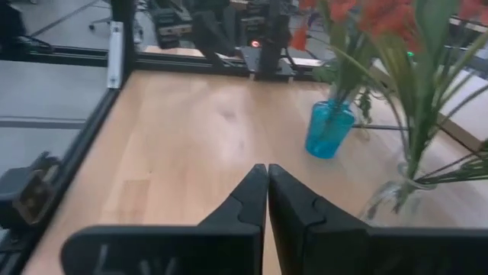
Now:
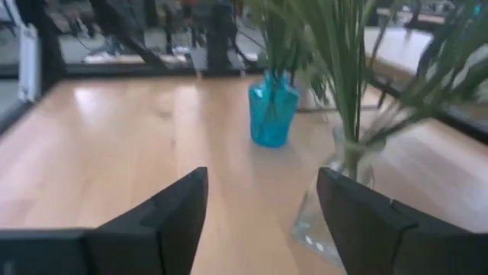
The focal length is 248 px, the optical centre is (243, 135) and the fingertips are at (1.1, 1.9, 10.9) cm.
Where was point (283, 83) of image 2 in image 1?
[343, 108]
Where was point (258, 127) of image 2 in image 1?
[313, 139]
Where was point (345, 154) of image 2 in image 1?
[403, 185]
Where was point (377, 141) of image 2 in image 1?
[433, 183]
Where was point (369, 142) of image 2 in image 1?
[425, 182]
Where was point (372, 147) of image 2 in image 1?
[427, 187]
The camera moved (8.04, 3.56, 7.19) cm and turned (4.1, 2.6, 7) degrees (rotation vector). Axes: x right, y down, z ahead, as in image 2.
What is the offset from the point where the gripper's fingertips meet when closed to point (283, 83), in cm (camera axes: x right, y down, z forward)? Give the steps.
Match in image 1: (343, 108)
Lens distortion: small
With the camera's turn undone = (343, 108) rotated by (-4.1, -2.6, -7) degrees = (327, 115)
Shift in x = 327 - 283 = 44 px
Pixels from centre = 327 - 243 = 84 px
Depth = (focal length * move right - pixels from centre * move ahead) / shift = (248 * 8.04 - 84 * 7.19) / 44 = (1993.92 - 603.96) / 44 = 1389.96 / 44 = 31.6 cm
Right of the camera = (x - centre x) * depth / focal length = (283 - 243) * 31.6 / 248 = 5.1 cm
Down from the camera = (y - centre y) * depth / focal length = (83 - 135) * 31.6 / 248 = -6.6 cm
Offset = (right, down, depth) - fingertips = (5.1, -6.6, 31.6) - (1.1, 1.9, 10.9) = (4.0, -8.5, 20.7) cm
Between the fingers? no
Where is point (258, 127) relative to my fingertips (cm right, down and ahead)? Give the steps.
Match in image 1: (313, 139)
Lens distortion: small
With the camera's turn undone = (313, 139) rotated by (-4.1, -2.6, -7) degrees = (302, 149)
Shift in x = 302 - 258 = 44 px
Pixels from centre = 302 - 243 = 59 px
Depth = (focal length * move right - pixels from centre * move ahead) / shift = (248 * 8.04 - 59 * 7.19) / 44 = (1993.92 - 424.21) / 44 = 1569.71 / 44 = 35.7 cm
Right of the camera = (x - centre x) * depth / focal length = (258 - 243) * 35.7 / 248 = 2.2 cm
Down from the camera = (y - centre y) * depth / focal length = (127 - 135) * 35.7 / 248 = -1.2 cm
Offset = (right, down, depth) - fingertips = (2.2, -1.2, 35.7) - (1.1, 1.9, 10.9) = (1.1, -3.1, 24.8) cm
Between the fingers? no
